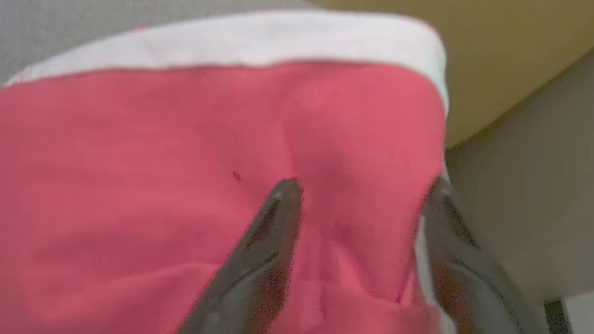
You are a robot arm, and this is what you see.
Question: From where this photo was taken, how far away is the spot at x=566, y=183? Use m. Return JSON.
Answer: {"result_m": 0.466}

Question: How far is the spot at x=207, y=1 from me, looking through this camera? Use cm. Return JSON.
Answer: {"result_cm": 29.1}

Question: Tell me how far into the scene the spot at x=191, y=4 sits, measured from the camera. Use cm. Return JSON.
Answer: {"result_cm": 28.1}

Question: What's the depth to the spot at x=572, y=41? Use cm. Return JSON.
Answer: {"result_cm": 39.8}

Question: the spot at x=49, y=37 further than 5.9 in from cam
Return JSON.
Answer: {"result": true}

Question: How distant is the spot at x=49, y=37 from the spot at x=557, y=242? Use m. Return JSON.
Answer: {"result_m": 0.531}

